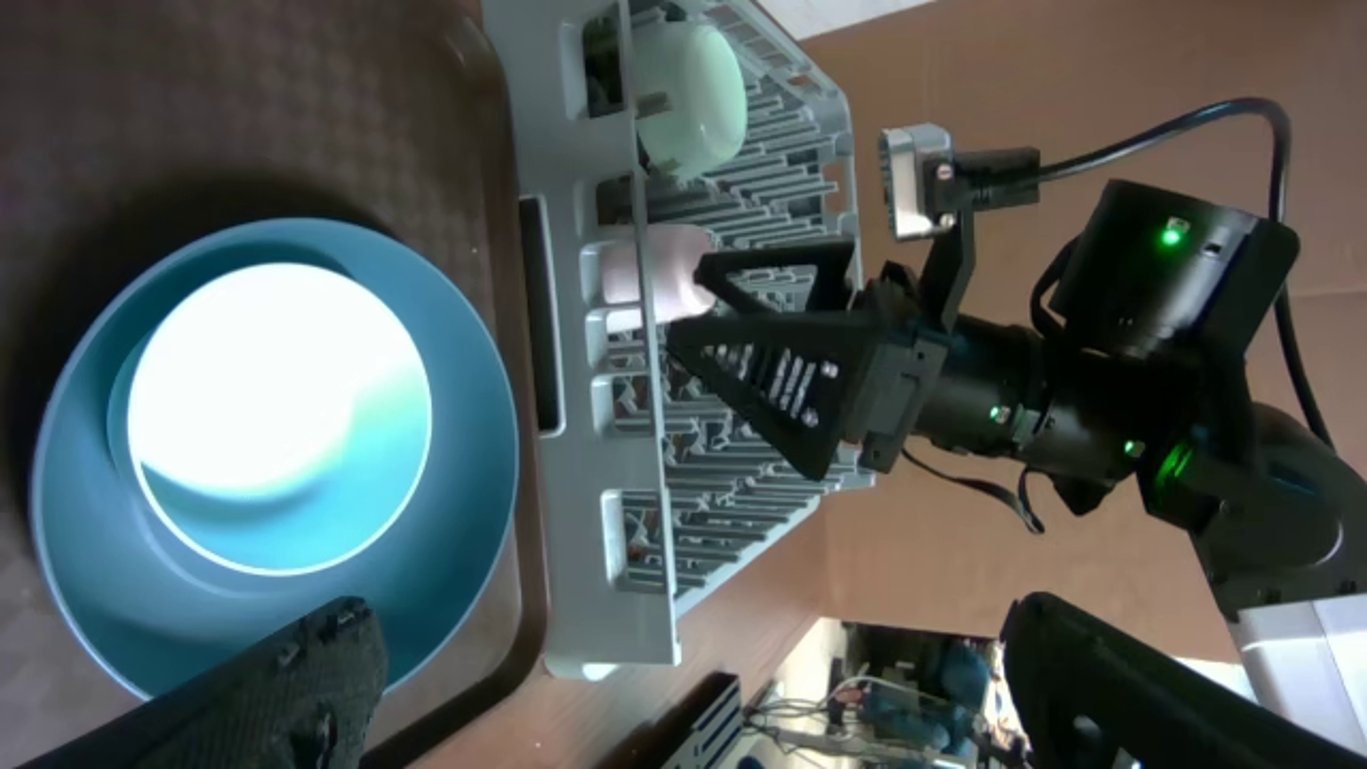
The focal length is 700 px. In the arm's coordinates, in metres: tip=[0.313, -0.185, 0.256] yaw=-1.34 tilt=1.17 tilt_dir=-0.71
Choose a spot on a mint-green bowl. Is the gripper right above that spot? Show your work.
Mint-green bowl: at (688, 97)
Spot straight below the gripper: left of the image
Offset right in the image ~ 0.312 m
Offset up in the image ~ 0.278 m
Image right, in the arm's axes = (cos(yaw), sin(yaw)) = (cos(-1.34), sin(-1.34)) = (0.229, -0.973)
Image up, in the arm's axes = (-sin(yaw), cos(yaw)) = (0.973, 0.229)
Move = offset right * image right + offset up * image up = 0.312 * (0.229, -0.973) + 0.278 * (0.973, 0.229) = (0.342, -0.240) m
New position = tip + move = (0.313, -0.185) + (0.342, -0.240) = (0.655, -0.425) m
Length of the move = sqrt(0.342**2 + (-0.240)**2) = 0.418 m
Lined up (within 0.02 m)? 0.418 >= 0.02, so no
